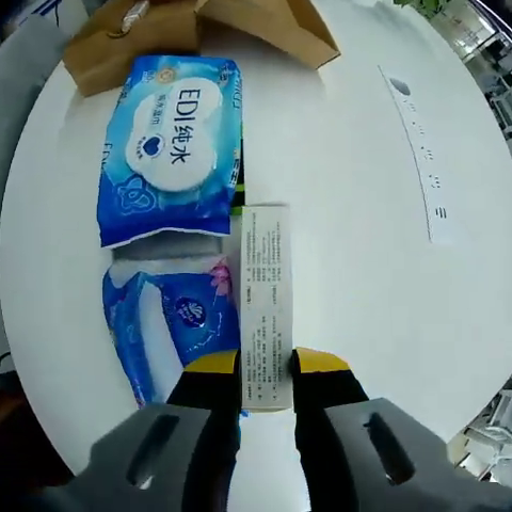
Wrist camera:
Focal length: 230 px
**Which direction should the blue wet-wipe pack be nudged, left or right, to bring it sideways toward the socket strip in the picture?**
right

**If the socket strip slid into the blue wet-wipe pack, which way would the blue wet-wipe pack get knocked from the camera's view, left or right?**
left

